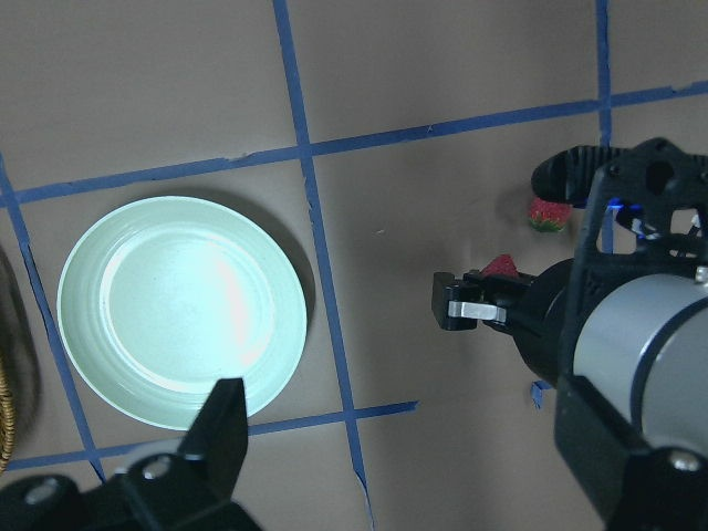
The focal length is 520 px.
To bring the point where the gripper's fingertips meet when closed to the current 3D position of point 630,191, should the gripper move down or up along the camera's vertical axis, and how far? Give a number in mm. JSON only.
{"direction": "up", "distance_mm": 71}

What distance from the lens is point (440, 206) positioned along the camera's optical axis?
16.41 inches

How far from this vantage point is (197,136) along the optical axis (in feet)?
1.298

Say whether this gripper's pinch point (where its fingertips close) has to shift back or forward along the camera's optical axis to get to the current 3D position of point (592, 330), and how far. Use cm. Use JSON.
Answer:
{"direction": "forward", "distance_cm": 5.2}

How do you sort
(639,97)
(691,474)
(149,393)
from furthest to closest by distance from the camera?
(149,393) > (639,97) > (691,474)

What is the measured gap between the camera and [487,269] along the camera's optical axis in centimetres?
35.7

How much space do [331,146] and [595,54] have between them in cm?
21.2

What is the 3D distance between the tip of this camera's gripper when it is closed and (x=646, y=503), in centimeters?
8.5

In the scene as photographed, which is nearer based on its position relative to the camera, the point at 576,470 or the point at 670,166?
the point at 576,470

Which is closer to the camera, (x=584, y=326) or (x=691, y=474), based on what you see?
(x=691, y=474)

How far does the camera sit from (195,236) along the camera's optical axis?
40.9 centimetres

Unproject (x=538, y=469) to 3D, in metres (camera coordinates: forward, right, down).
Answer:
(0.487, 0.165, 0.194)

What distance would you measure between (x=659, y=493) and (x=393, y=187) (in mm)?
338

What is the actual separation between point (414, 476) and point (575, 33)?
39.9 centimetres

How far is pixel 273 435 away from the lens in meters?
0.467

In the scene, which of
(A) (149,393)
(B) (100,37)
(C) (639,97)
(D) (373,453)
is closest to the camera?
(B) (100,37)

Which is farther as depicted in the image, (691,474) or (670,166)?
(670,166)

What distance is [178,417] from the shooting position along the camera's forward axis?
436 mm

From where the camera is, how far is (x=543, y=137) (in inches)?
15.97

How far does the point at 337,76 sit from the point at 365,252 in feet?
0.452

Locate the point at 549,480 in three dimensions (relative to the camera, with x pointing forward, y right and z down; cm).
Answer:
(49.1, 17.7, 20.6)

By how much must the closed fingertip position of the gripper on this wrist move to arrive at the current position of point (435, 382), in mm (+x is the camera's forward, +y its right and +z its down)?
(299, 53, 66)

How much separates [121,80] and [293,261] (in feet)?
0.612

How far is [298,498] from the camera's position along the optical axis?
485 mm

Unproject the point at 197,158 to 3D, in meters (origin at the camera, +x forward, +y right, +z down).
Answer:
(0.400, -0.128, -0.081)

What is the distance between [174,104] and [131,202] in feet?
0.276

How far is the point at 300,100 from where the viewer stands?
1.284ft
